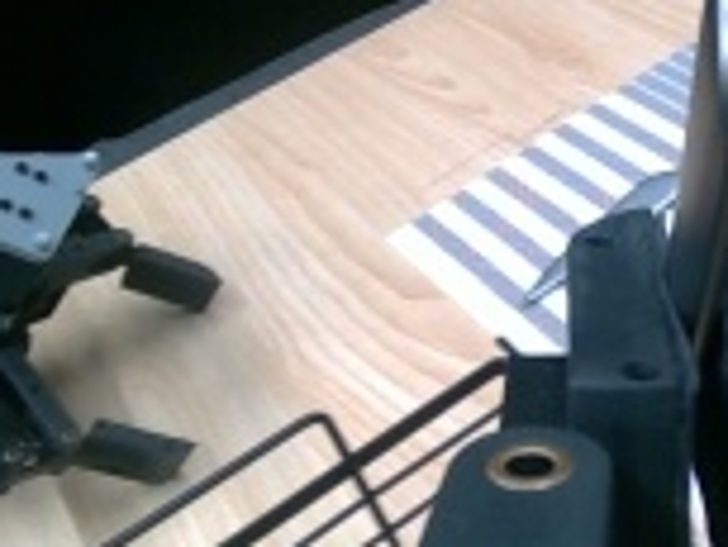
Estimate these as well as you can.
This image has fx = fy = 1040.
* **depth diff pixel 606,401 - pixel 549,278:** -386 mm
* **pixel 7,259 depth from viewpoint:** 418 mm
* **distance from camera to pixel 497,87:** 573 mm
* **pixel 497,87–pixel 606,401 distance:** 515 mm
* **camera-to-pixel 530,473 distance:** 70 mm
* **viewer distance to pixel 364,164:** 559 mm
